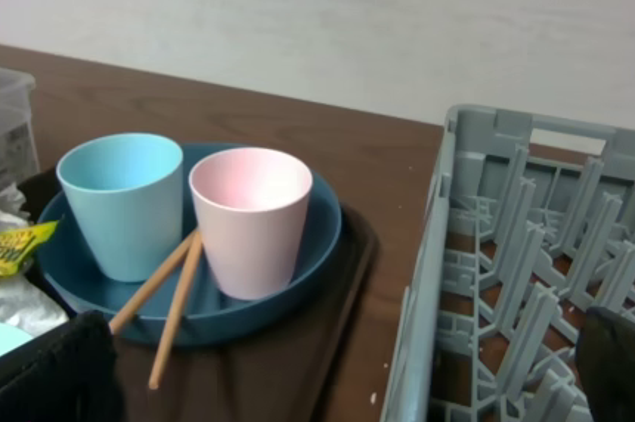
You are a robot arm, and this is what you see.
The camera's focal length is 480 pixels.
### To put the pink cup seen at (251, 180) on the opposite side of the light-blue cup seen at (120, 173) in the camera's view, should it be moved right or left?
Left.

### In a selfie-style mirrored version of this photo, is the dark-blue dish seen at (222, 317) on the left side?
No.

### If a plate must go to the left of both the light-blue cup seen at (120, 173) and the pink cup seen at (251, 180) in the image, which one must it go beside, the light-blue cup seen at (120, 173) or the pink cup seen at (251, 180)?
The light-blue cup.

